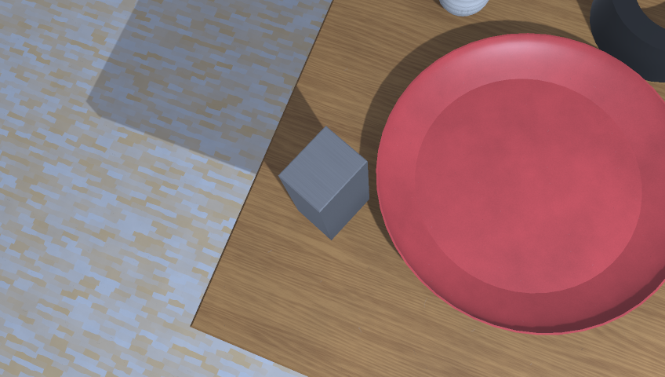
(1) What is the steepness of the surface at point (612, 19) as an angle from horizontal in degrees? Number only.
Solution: 90
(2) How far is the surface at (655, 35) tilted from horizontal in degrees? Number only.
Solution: 0
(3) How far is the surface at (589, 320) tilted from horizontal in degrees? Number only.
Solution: 42
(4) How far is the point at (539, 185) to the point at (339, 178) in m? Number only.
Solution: 0.19
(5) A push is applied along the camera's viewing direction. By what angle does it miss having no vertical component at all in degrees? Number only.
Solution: 75
